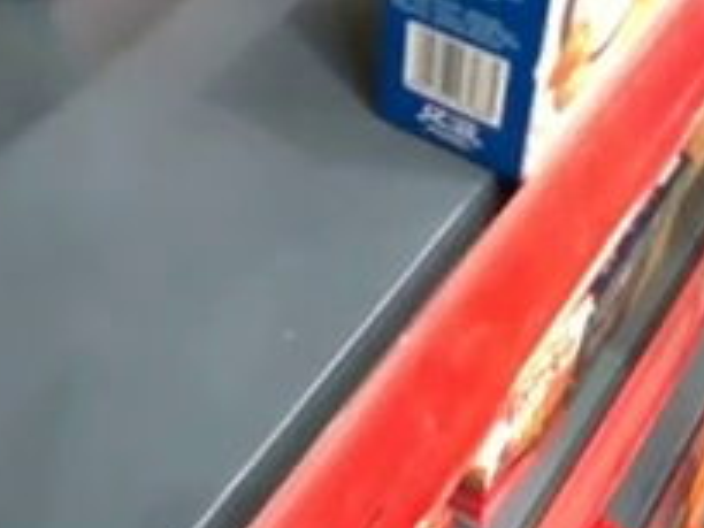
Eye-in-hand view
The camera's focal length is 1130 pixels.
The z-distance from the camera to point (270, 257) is 28.2 centimeters.
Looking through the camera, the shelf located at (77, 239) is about 28.0 centimeters away.
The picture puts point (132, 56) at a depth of 32.2 centimeters.
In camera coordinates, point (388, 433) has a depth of 26.7 centimeters.
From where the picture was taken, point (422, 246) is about 28.9 centimeters away.
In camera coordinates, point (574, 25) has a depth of 28.6 centimeters.
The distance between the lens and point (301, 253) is 28.4 centimeters.
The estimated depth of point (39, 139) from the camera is 30.0 centimeters.
